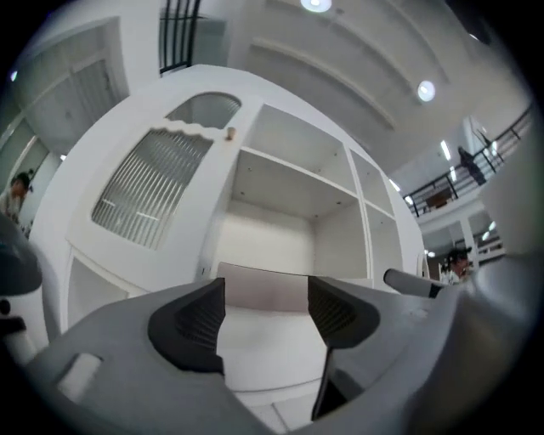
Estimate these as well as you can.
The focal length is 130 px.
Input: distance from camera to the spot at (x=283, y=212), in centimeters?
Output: 55.3 cm.
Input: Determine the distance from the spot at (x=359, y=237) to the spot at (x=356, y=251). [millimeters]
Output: 45 mm.
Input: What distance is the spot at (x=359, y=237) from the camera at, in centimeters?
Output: 34.1 cm.
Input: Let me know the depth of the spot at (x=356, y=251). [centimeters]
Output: 33.9 cm.
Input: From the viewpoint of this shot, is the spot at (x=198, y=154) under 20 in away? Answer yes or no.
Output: Yes.
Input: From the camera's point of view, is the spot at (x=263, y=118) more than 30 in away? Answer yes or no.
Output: No.
